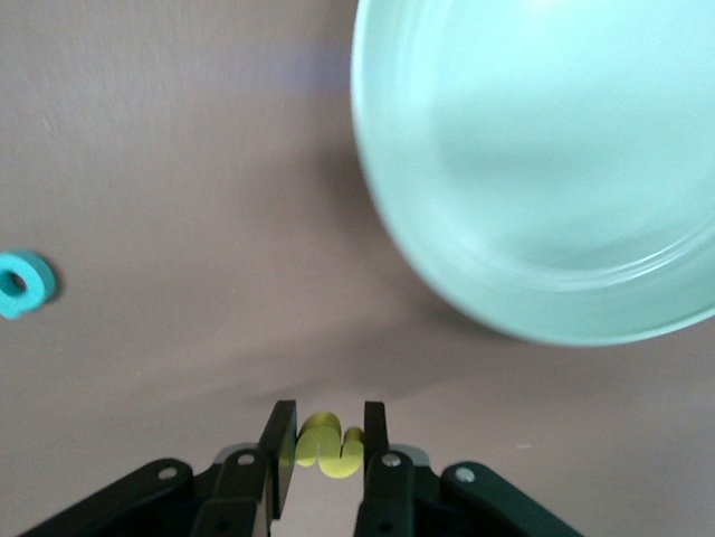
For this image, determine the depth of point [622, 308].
7.1 in
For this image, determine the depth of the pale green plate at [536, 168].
6.7 in
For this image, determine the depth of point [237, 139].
6.5 in
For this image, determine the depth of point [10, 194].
6.5 in
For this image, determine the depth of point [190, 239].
6.9 in
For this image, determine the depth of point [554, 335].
6.8 in
